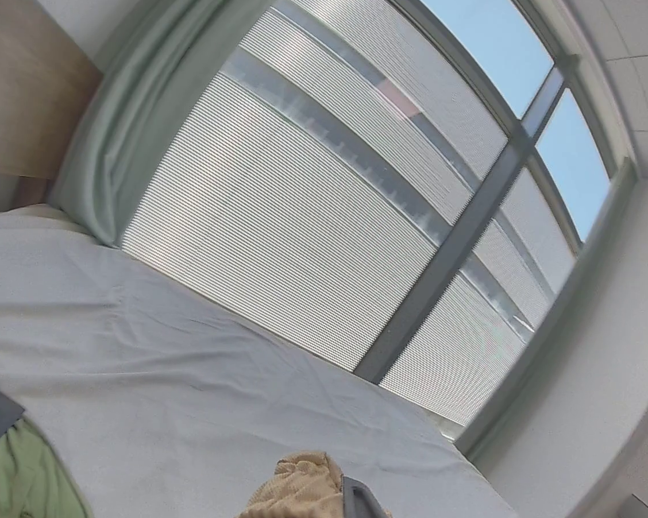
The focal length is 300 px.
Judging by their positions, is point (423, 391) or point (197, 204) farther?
point (423, 391)

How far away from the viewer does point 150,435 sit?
0.32 m

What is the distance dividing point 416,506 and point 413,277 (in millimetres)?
1165

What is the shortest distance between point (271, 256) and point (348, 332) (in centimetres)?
55.4

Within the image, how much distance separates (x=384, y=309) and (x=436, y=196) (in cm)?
64.2

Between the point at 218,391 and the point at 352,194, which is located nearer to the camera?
the point at 218,391

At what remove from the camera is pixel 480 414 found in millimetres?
1631

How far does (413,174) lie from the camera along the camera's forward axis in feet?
4.66

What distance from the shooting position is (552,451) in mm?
1274

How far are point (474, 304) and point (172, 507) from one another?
168.8cm

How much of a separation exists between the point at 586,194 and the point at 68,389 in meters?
2.95

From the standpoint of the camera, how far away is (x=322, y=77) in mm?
1181

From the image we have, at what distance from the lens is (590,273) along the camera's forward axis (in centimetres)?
171.4

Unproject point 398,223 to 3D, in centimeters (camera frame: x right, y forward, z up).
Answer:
(35.7, 143.9, 18.1)

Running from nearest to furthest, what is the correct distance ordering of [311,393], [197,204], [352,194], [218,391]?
[218,391] → [311,393] → [197,204] → [352,194]

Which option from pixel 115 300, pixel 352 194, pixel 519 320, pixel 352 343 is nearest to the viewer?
pixel 115 300

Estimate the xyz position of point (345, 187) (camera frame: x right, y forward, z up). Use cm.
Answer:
(9.2, 130.4, 31.2)

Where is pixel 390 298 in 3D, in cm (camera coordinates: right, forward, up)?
(34.7, 151.2, -19.9)

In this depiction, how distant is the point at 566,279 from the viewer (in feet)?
5.65

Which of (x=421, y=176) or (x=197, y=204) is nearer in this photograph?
(x=197, y=204)

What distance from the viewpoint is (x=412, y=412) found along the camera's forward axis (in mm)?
1276

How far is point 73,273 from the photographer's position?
573mm

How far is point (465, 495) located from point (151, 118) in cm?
156.1
